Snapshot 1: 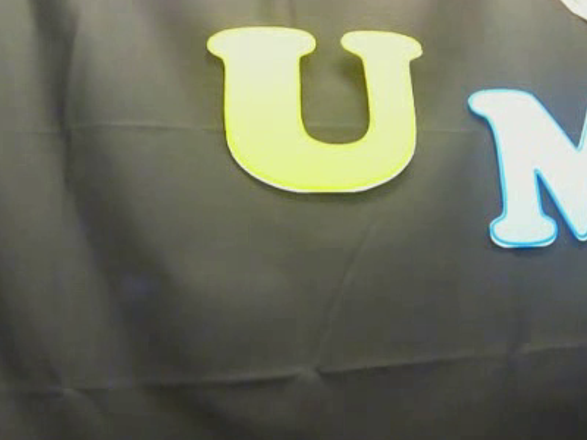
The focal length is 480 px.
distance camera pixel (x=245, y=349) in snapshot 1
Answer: 577 millimetres, roughly.
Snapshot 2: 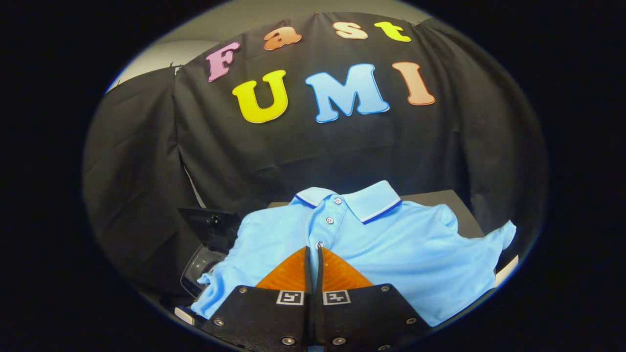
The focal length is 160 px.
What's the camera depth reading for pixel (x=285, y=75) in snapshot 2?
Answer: 627 millimetres from the camera.
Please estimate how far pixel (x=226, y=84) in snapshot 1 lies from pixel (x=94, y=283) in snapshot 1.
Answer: I'd say 366 millimetres.
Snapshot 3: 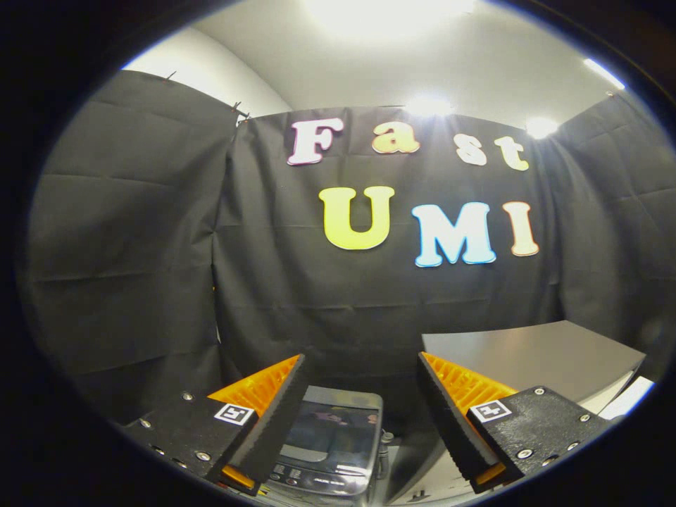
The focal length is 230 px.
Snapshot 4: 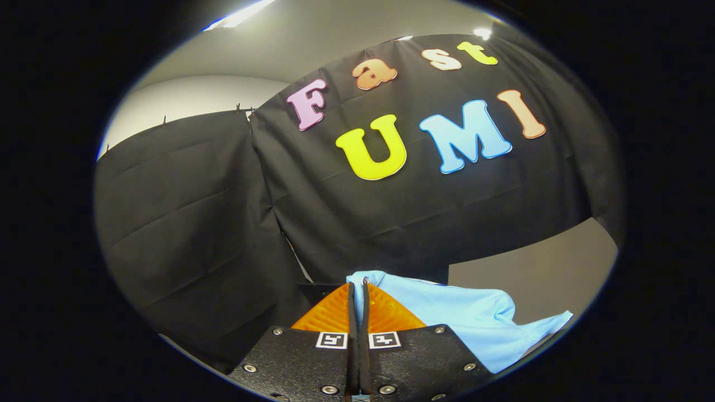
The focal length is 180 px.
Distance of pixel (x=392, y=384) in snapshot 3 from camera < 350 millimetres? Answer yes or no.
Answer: No.
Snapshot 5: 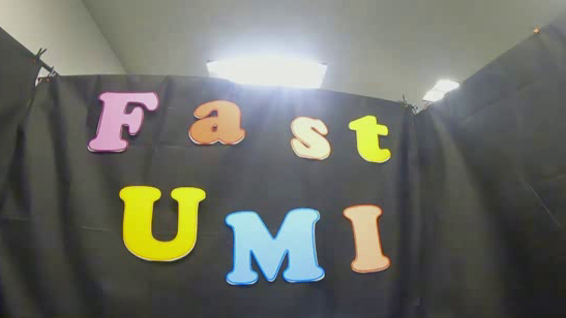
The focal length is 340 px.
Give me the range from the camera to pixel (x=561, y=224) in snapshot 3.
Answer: It's about 701 millimetres away.
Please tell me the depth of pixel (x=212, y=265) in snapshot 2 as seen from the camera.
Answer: Around 436 millimetres.
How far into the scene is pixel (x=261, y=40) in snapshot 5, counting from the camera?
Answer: Pixel (x=261, y=40) in snapshot 5 sits about 2722 millimetres away.
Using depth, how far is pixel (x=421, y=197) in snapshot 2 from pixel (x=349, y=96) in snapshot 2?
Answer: About 580 millimetres, straight-line.
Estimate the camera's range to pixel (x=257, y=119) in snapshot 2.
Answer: Close to 742 millimetres.
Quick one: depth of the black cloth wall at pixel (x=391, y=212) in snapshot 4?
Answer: The camera is 853 millimetres from the black cloth wall at pixel (x=391, y=212) in snapshot 4.
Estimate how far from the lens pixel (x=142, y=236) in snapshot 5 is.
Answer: The camera is 1097 millimetres from pixel (x=142, y=236) in snapshot 5.
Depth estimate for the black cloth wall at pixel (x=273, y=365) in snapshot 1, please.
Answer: Looks like 580 millimetres.
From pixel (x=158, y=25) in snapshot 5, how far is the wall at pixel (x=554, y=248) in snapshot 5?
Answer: My estimate is 2908 millimetres.
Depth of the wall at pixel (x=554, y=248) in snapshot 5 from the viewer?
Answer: Somewhere near 654 millimetres.
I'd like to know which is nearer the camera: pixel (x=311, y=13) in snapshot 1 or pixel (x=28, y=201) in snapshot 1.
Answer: Pixel (x=28, y=201) in snapshot 1, I think.
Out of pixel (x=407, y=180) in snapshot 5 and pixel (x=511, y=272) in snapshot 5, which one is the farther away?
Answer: It would be pixel (x=407, y=180) in snapshot 5.
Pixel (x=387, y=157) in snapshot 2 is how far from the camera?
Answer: Its depth is about 721 millimetres.
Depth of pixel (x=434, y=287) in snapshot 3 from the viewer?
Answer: Roughly 883 millimetres.
